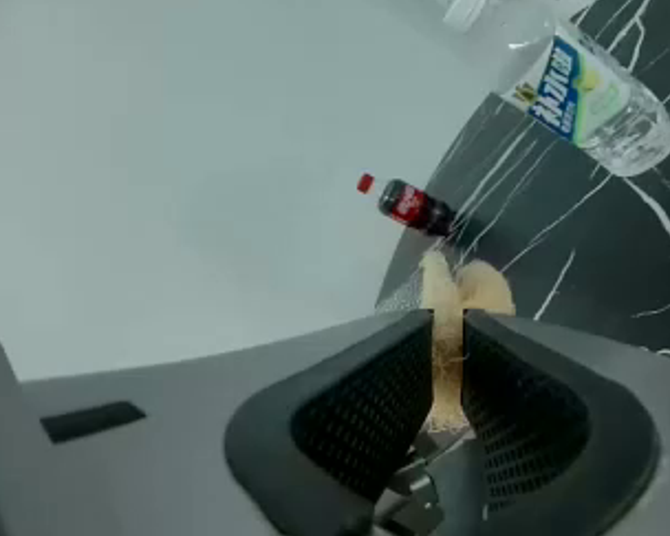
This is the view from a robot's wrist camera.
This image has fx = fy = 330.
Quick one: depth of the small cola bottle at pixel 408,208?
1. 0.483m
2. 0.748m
1
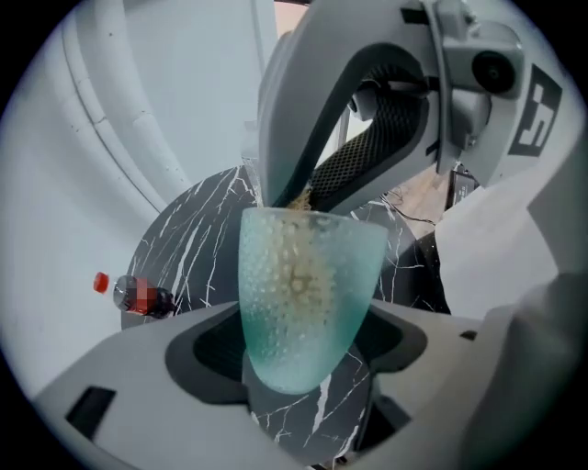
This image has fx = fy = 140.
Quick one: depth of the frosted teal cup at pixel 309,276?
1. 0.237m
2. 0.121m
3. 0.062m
3
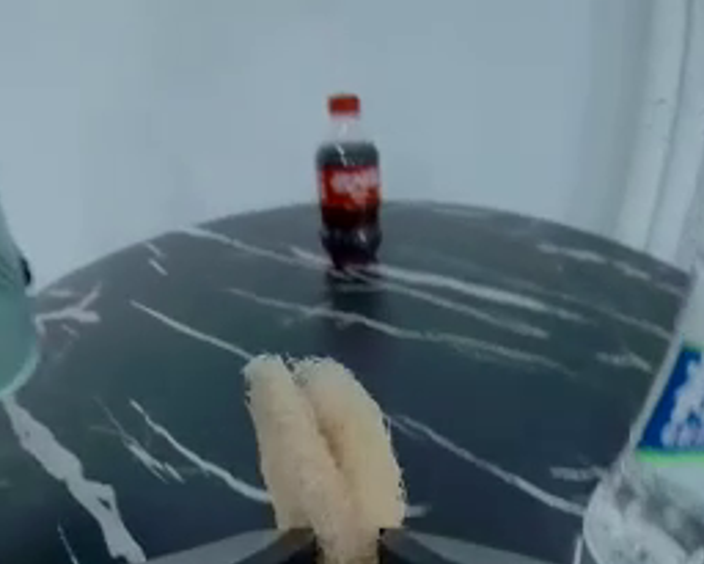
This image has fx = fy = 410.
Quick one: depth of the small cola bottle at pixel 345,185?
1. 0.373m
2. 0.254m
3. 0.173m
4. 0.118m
1
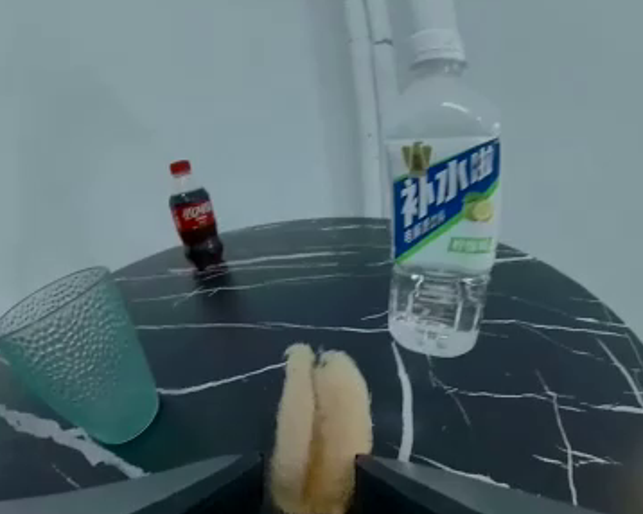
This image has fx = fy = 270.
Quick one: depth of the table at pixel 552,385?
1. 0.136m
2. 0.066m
1
